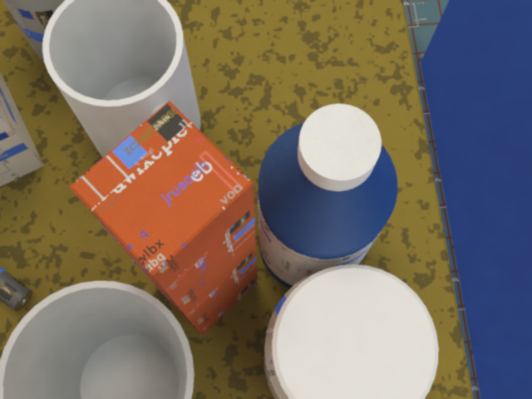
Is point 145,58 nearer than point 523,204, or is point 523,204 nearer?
point 145,58

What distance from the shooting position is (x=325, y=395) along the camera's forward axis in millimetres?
289

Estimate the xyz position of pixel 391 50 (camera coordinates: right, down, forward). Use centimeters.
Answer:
(8.1, -9.6, 44.7)

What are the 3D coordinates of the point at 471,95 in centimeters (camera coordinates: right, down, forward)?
(30.4, -15.4, 102.9)

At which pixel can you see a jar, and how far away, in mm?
[351,338], 295 mm

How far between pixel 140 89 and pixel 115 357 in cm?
16.4

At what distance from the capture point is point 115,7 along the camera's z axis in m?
0.36

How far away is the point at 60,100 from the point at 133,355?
165 millimetres

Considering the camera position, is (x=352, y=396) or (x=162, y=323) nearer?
(x=352, y=396)

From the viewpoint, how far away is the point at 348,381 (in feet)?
0.95

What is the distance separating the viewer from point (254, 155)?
42.6 centimetres

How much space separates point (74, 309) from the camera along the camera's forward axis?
33.2 centimetres

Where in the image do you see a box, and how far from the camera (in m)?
(178, 214), 0.220 m

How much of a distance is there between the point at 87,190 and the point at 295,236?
0.10 m

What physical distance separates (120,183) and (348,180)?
82 mm

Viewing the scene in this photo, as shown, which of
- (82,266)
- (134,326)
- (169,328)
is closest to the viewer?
(169,328)

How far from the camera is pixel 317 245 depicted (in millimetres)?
292

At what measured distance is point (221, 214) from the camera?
8.82 inches

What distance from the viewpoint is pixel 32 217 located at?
414mm
